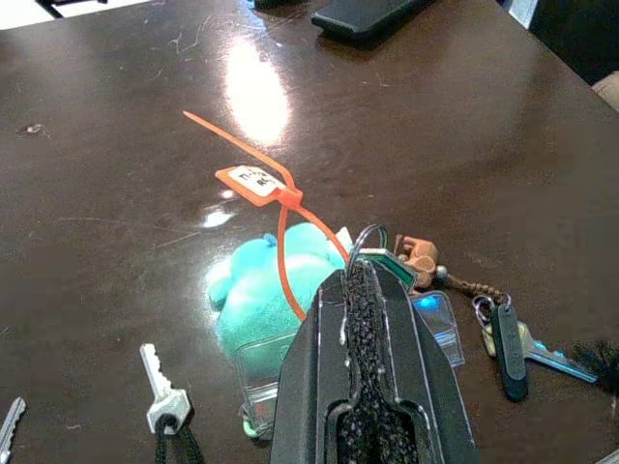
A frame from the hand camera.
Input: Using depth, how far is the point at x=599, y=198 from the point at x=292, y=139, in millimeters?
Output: about 214 mm
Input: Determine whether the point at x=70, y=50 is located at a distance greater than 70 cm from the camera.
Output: no
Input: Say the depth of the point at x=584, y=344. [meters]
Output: about 0.192 m
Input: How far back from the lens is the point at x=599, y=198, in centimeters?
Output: about 24.2 cm
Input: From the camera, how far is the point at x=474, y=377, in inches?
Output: about 7.6 in
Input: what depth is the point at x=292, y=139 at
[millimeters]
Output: about 316 mm
